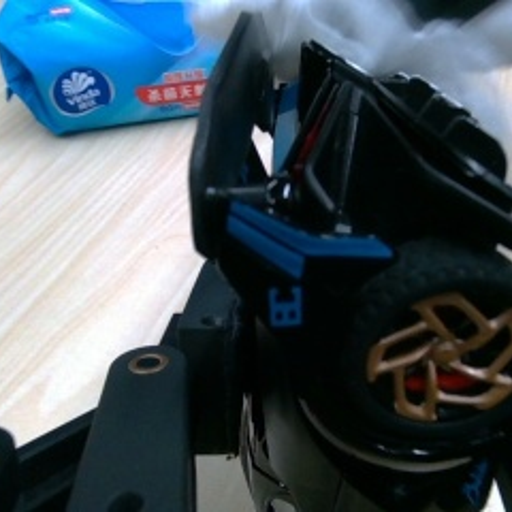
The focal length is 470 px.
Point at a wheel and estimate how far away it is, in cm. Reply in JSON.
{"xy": [449, 355], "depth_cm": 6.0}
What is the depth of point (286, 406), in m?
0.075
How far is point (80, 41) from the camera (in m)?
0.264
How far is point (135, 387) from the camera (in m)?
0.067
